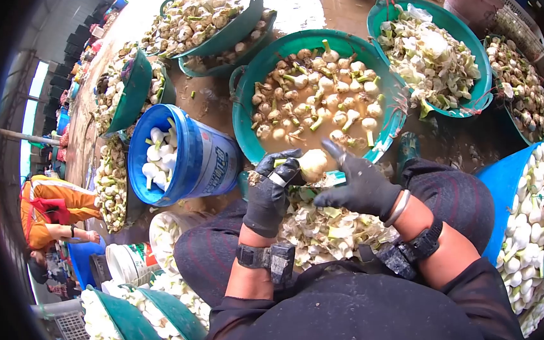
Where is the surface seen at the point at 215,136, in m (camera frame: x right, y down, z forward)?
(-0.200, -0.115, 0.664)

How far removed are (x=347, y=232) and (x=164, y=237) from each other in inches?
26.05

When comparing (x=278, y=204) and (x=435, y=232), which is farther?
(x=278, y=204)

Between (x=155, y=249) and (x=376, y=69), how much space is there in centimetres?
109.8

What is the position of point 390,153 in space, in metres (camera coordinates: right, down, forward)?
(0.424, -0.058, 0.608)

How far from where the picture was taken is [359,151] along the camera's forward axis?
0.56 meters

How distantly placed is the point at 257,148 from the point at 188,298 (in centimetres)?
70.5

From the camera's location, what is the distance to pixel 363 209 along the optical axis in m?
0.24

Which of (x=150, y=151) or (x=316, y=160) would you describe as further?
(x=150, y=151)

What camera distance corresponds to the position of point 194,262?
34.5 centimetres

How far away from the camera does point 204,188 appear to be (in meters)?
0.64

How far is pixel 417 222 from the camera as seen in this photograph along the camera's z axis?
18.9 cm

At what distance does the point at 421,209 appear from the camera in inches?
7.64

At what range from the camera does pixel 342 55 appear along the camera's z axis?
61.0 centimetres

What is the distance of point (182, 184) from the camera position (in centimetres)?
51.9

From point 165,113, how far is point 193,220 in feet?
1.37

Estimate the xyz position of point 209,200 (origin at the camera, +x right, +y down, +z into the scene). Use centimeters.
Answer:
(-29.3, 14.4, 87.7)

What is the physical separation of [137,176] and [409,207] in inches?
30.73

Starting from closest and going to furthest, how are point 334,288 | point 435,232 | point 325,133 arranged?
point 435,232
point 334,288
point 325,133

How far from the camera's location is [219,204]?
856mm

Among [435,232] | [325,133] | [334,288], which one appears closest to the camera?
[435,232]

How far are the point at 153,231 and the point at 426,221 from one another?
0.88 m

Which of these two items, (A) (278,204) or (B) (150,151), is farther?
(B) (150,151)
